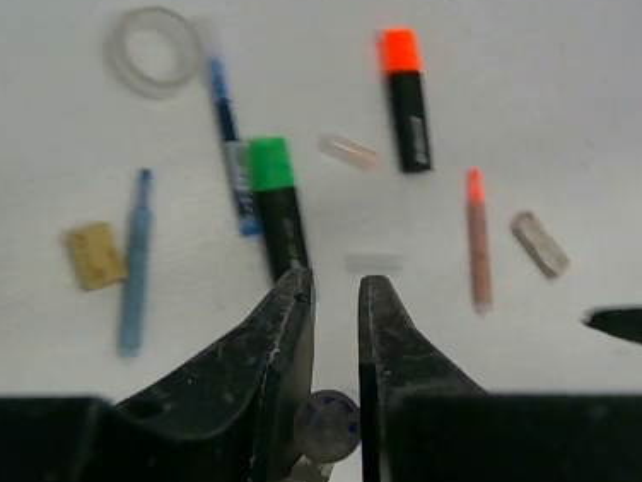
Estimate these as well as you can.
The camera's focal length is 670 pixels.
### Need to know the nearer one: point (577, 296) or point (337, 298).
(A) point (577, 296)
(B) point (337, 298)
(B)

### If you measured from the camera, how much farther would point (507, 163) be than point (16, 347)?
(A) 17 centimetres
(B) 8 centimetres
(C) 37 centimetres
(A)

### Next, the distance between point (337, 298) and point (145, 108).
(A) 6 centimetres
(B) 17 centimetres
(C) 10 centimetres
(B)

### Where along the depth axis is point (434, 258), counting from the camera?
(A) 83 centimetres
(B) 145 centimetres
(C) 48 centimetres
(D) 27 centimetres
(C)

